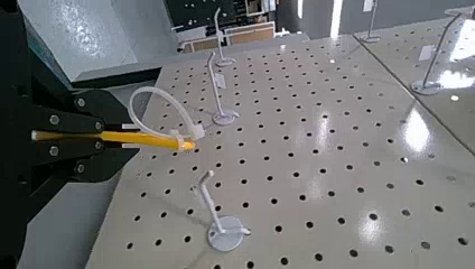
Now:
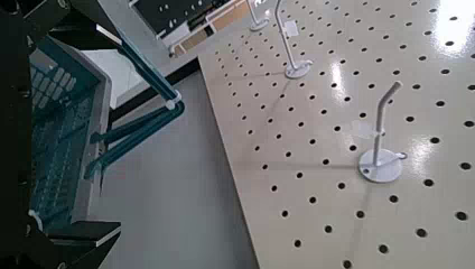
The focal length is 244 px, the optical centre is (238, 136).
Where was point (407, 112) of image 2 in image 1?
[275, 195]
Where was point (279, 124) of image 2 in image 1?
[179, 161]
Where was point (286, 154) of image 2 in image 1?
[166, 190]
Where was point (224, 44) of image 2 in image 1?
[188, 66]
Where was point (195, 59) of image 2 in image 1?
[158, 69]
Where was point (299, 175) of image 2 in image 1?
[163, 214]
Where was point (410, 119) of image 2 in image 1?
[274, 201]
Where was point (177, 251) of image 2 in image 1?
[32, 245]
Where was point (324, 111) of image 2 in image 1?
[219, 164]
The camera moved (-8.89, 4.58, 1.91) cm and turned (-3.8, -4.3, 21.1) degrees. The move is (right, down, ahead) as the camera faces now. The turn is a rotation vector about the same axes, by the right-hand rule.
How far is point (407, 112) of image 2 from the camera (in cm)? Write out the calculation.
Same point in image 1: (275, 195)
Lens distortion: small
With the camera's turn undone = (275, 195) rotated by (3.8, 4.3, -21.1) degrees = (309, 159)
Disparity in x = 309 - 407 = -98 px
Pixels from centre = 309 - 238 = 71 px
Depth = (focal length * move right - pixels from centre * move ahead) / disparity = (244 * (-8.89) - 71 * 1.91) / (-98) = (-2169.16 - 135.61) / (-98) = -2304.77 / (-98) = 23.5 cm
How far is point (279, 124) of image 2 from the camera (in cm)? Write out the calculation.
Same point in image 1: (179, 161)
Lens distortion: small
With the camera's turn undone = (179, 161) rotated by (3.8, 4.3, -21.1) degrees = (208, 161)
Disparity in x = 208 - 279 = -71 px
Pixels from centre = 208 - 238 = -30 px
Depth = (focal length * move right - pixels from centre * move ahead) / disparity = (244 * (-8.89) - (-30) * 1.91) / (-71) = (-2169.16 - (-57.3)) / (-71) = -2111.86 / (-71) = 29.7 cm
